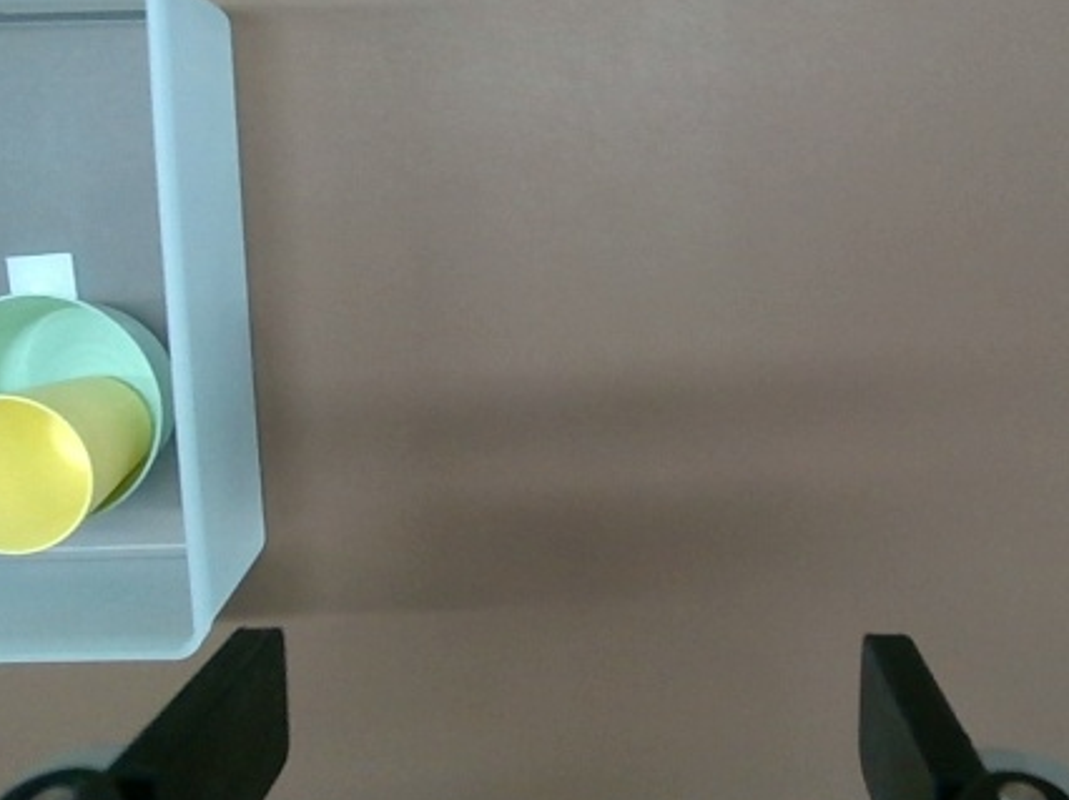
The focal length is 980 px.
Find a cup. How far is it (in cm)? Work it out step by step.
Position in the image: (8, 472)
Edges: (26, 389), (55, 542)
Apparent size = √((55 − 26)² + (542 − 389)²) = 156 px
Actual size ≈ 7.3 cm
Depth = focal length × actual size / apparent size = 980 × 7.3 / 156 = 45.9 cm
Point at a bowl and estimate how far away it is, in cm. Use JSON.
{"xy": [3, 362], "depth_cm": 52.5}
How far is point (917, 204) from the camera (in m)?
0.527
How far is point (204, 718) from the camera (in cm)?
12.2
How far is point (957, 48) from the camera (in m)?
0.518
